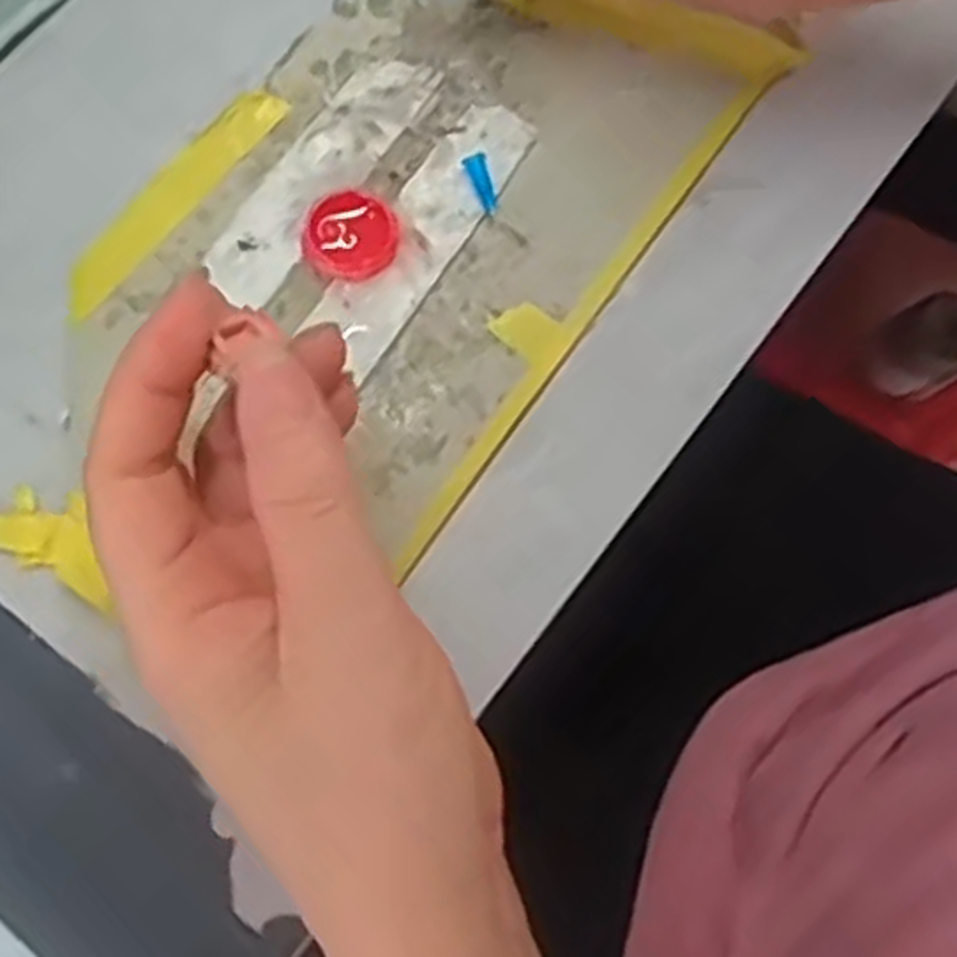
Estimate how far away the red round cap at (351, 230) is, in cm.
30.9
